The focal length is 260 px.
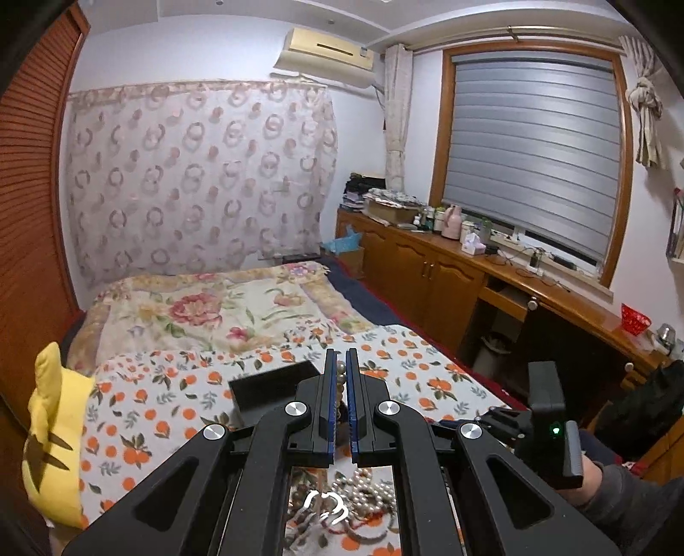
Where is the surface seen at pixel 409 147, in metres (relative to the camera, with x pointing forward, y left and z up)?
(2.034, -0.597, 1.272)

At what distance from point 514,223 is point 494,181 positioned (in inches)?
13.35

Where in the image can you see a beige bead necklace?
(341, 377)

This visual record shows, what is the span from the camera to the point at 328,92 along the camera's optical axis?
180.6 cm

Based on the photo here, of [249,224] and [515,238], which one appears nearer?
[515,238]

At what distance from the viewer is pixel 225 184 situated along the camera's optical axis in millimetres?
1782

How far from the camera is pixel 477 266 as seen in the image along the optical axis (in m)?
1.323

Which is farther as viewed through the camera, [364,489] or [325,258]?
[325,258]

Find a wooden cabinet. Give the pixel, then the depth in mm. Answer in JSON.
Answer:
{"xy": [449, 270], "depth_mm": 1488}

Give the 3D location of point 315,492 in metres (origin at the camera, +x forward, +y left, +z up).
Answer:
(0.234, 0.030, -0.228)

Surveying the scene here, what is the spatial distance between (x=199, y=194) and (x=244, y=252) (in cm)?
63.9

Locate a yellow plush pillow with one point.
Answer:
[56, 432]

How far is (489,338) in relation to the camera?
1.588 meters

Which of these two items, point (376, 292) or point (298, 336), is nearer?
point (298, 336)

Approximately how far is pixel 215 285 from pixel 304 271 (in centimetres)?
52.1

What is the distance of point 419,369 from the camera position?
1.565 feet

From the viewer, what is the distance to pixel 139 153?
1.284 m

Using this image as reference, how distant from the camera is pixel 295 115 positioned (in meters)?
1.786

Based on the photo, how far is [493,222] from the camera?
64.21 inches

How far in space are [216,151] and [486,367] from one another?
8.133 feet
